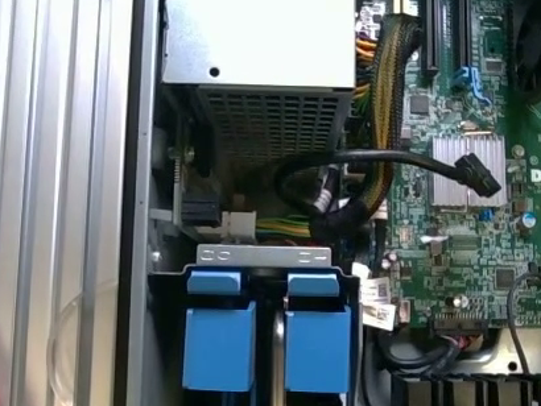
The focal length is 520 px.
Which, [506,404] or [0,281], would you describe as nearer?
[506,404]

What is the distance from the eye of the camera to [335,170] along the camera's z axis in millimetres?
323

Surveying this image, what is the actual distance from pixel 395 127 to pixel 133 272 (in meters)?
0.142

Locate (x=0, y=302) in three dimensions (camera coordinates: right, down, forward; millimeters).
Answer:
(-172, 64, 336)

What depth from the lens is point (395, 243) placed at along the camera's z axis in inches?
12.21

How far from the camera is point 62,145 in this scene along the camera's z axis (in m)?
0.354

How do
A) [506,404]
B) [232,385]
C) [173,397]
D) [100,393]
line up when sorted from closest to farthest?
[232,385]
[173,397]
[506,404]
[100,393]

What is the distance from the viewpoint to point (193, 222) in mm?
192

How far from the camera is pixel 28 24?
0.370 m

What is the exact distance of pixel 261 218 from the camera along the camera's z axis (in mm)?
239

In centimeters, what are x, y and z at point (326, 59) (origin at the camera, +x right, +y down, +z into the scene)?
(1.9, -4.7, 17.5)

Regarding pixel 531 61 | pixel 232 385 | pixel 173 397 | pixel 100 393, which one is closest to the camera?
pixel 232 385

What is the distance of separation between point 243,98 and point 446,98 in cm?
18.9

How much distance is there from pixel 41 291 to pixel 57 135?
0.103 metres

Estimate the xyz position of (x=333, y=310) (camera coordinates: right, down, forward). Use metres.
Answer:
(0.021, 0.036, 0.171)

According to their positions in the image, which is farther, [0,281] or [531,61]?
[0,281]

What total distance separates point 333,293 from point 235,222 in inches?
2.92

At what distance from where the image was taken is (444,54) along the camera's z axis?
13.03 inches

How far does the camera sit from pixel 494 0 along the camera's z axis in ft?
1.106

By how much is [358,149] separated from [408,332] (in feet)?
0.440

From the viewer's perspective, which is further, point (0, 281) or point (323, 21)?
point (0, 281)

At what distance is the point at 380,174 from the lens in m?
0.241

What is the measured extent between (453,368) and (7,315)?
284 millimetres
